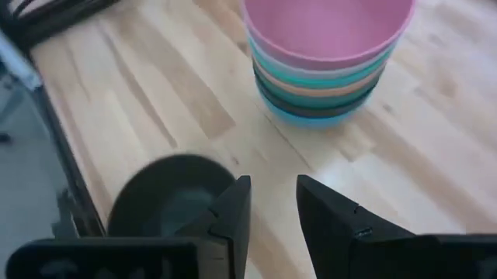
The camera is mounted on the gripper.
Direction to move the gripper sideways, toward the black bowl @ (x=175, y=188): left.
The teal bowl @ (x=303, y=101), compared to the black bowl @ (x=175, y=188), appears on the right side in the image.
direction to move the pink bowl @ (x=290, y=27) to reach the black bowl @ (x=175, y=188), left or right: left
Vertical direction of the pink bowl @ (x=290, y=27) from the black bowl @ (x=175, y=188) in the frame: up
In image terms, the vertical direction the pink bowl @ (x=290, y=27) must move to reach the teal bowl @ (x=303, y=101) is down.
